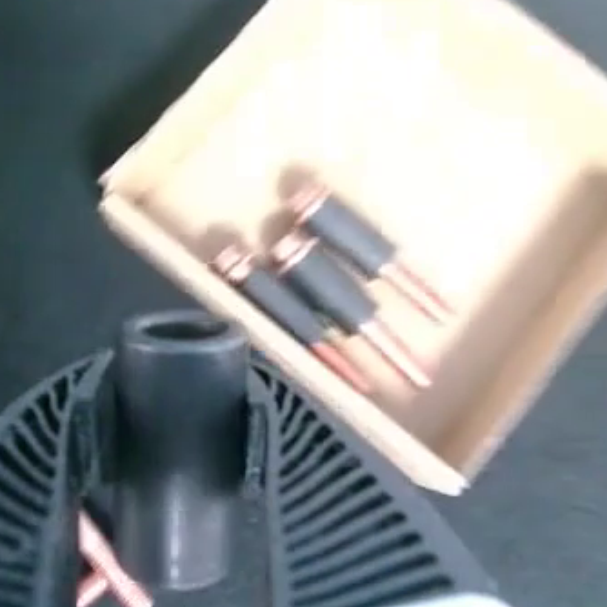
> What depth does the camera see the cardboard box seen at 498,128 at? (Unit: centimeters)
34.1 centimeters
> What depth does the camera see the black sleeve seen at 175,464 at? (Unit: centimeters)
11.9 centimeters
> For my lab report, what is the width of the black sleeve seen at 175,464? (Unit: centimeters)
1.9 centimeters
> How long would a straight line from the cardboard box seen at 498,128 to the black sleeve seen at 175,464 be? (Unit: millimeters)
268 millimeters
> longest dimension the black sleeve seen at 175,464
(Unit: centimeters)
4.2 centimeters
